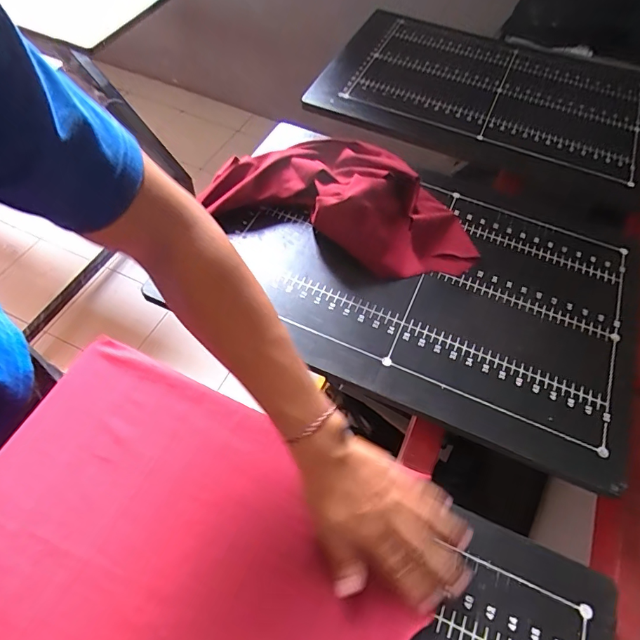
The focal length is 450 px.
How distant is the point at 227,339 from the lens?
38.9 cm

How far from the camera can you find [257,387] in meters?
0.401

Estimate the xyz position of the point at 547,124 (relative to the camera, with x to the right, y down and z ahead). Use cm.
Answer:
(44.3, -38.2, 88.1)

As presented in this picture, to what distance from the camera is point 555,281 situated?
610mm

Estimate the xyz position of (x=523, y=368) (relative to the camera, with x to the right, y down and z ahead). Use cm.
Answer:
(24.4, 5.8, 54.2)

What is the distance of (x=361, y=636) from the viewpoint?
0.386 meters

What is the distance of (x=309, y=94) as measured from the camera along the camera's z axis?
0.839 metres

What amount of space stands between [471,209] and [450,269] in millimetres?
154

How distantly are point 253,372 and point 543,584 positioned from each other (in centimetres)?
33.5

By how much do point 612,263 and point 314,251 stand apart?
16.61 inches

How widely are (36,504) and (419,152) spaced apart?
0.765 m

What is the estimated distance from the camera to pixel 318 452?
1.300ft

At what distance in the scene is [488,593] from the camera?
1.356 feet

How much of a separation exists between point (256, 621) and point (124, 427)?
0.749 feet

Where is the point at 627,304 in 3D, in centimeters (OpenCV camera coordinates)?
(40.6, -2.1, 59.5)

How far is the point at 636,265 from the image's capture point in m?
0.637

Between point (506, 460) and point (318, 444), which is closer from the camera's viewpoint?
point (318, 444)

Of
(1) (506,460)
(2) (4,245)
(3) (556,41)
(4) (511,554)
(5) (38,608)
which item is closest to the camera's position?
(5) (38,608)

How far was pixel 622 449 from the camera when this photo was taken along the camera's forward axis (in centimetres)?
49.2

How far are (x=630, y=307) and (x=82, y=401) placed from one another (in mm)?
681

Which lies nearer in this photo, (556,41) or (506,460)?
(506,460)

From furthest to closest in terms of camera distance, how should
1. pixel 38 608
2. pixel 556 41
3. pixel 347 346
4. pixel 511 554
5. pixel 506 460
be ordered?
pixel 556 41 > pixel 506 460 > pixel 347 346 > pixel 511 554 > pixel 38 608

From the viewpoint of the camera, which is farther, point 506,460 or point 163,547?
point 506,460
